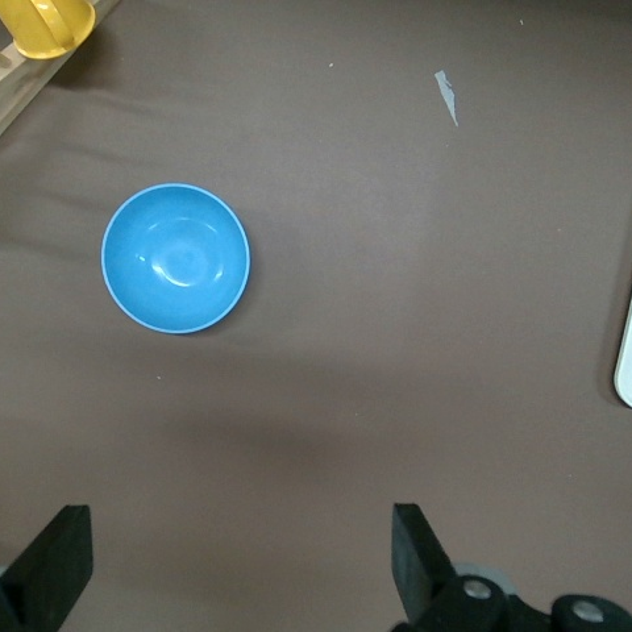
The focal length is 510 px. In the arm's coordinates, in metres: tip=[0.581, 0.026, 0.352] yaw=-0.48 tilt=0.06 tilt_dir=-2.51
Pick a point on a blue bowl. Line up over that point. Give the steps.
Blue bowl: pixel (175, 256)
Going straight down, the gripper lands at: (275, 331)
Error right in the picture: about -0.097 m
Error up in the picture: about 0.078 m
Picture right, in the arm's axes = (cos(yaw), sin(yaw)) = (cos(-0.48), sin(-0.48)) = (0.887, -0.462)
Picture up, in the arm's axes = (-sin(yaw), cos(yaw)) = (0.462, 0.887)
Move = error right * picture right + error up * picture up = -0.097 * (0.887, -0.462) + 0.078 * (0.462, 0.887) = (-0.050, 0.114) m
Target = tip + move = (0.581, 0.026) + (-0.050, 0.114) = (0.531, 0.140) m
Distance to move = sqrt((-0.050)^2 + 0.114^2) = 0.124 m
Lined up already (within 0.02 m)? 0.124 >= 0.02, so no
